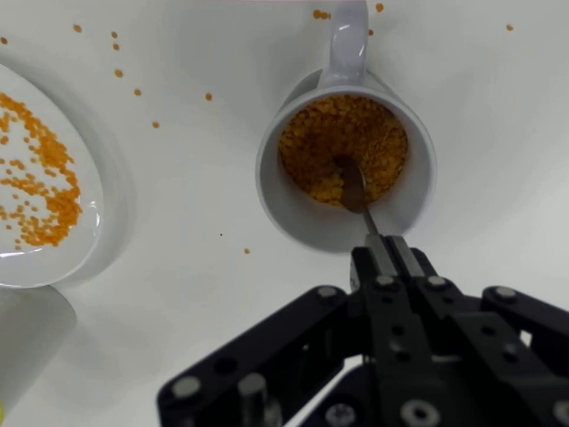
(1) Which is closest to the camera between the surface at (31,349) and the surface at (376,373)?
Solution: the surface at (376,373)
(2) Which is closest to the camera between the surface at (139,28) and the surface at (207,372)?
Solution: the surface at (207,372)
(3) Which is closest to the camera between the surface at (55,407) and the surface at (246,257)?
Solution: the surface at (246,257)
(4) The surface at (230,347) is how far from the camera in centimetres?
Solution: 9.8 cm
